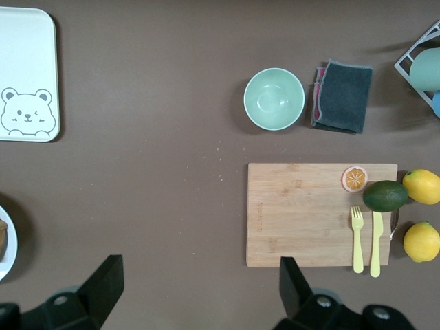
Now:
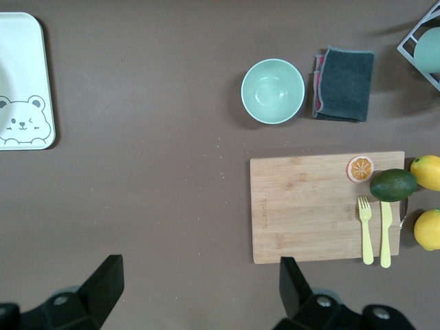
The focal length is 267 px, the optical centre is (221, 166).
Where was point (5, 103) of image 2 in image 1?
[12, 95]
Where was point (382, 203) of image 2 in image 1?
[374, 214]
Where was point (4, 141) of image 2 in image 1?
[8, 131]
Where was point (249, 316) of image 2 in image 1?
[239, 319]
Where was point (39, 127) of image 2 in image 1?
[44, 120]
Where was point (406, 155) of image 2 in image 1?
[399, 168]
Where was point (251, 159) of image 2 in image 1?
[250, 164]
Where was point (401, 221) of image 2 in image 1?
[392, 232]
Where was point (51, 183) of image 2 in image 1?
[51, 175]
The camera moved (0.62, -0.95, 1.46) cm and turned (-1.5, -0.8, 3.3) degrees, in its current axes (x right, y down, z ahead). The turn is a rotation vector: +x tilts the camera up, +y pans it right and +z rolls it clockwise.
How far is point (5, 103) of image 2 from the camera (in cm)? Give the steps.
Match in image 1: (12, 95)
Lens distortion: small
Without the rotation = (12, 95) rotated by (1.5, 0.8, -3.3) degrees = (13, 100)
Disparity in x = 13 - 5 = 8 px, too small to triangulate
Estimated depth ≈ 54.8 cm
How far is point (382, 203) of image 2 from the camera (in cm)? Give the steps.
Match in image 1: (374, 214)
Lens distortion: small
Without the rotation = (374, 214) rotated by (1.5, 0.8, -3.3) degrees = (381, 198)
Disparity in y = 198 - 203 = -5 px, too small to triangulate
Estimated depth ≈ 57.2 cm
